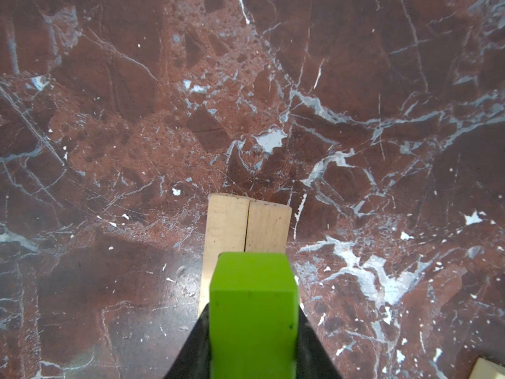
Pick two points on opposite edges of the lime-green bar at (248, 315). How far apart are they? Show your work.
Physical size ≈ 2.9 cm
Edge pixels: (209, 315), (298, 315)
Size in pixels = 298 - 209 = 89 px
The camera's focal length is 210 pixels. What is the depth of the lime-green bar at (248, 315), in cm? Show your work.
Depth = focal length * physical size / size in pixels = 210 * 2.9 / 89 = 6.8 cm
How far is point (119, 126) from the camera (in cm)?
15.7
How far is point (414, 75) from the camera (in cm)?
15.1
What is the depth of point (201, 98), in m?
0.155
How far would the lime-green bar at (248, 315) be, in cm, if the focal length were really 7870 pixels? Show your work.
Depth = focal length * physical size / size in pixels = 7870 * 2.9 / 89 = 256.4 cm
